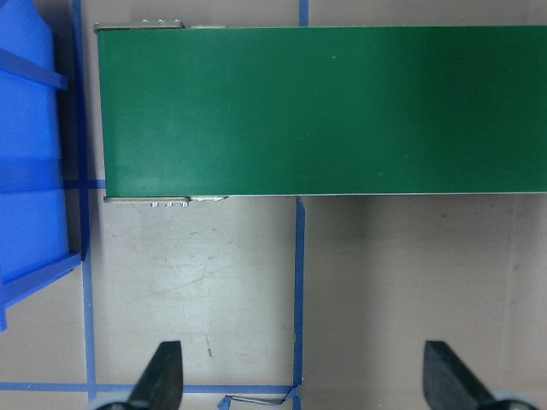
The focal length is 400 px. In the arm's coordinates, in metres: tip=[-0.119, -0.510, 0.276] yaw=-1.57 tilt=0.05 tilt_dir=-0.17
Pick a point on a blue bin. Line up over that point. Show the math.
Blue bin: at (35, 256)
Where the gripper would land: (286, 242)
Error right in the image ≈ -0.242 m
Error up in the image ≈ 0.003 m
Image right, in the arm's axes = (cos(yaw), sin(yaw)) = (cos(-1.57), sin(-1.57)) = (0.001, -1.000)
Image up, in the arm's axes = (-sin(yaw), cos(yaw)) = (1.000, 0.001)
Move = error right × image right + error up × image up = -0.242 × (0.001, -1.000) + 0.003 × (1.000, 0.001) = (0.003, 0.242) m
Goal = tip + move = (-0.119, -0.510) + (0.003, 0.242) = (-0.116, -0.268) m
Distance to move = √(0.003² + 0.242²) = 0.242 m
Lined up before the move (within 0.02 m)? 0.242 ≥ 0.02, so no
